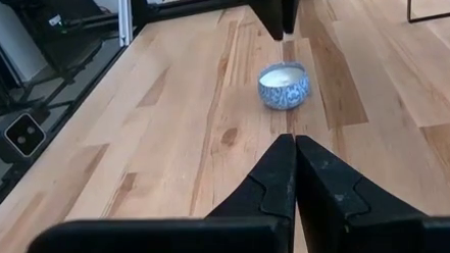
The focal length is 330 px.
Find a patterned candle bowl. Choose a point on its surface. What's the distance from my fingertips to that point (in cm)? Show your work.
Where the fingertips would meet: at (299, 147), depth: about 10.9 cm
Patterned candle bowl: at (285, 88), depth: about 37.9 cm
Forward = object depth - fingertip depth = 37.9 - 10.9 = 27.0 cm
Right of the fingertips: about 1.0 cm
Down from the fingertips: about -2.1 cm
Straight-line distance = sqrt(forward^2 + right^2 + down^2) = sqrt(27.0^2 + 1.0^2 + (-2.1)^2) = 27.1 cm
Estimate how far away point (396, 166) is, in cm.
29.7
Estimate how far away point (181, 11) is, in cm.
76.4
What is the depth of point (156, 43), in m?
0.662
